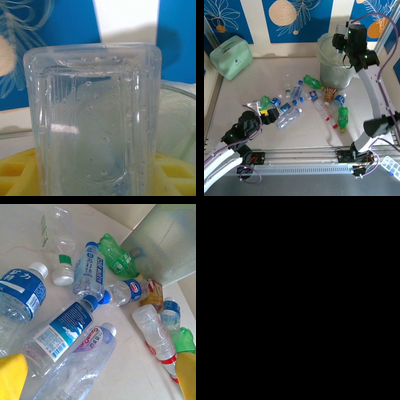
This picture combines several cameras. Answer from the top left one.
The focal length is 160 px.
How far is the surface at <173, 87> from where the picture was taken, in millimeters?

289 mm.

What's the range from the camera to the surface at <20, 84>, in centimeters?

46.5 cm.

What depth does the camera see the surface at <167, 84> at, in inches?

11.7 in.

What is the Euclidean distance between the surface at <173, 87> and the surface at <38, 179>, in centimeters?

28.1 cm.

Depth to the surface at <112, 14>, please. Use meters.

0.329 m.

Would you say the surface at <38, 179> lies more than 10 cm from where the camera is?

Nope.

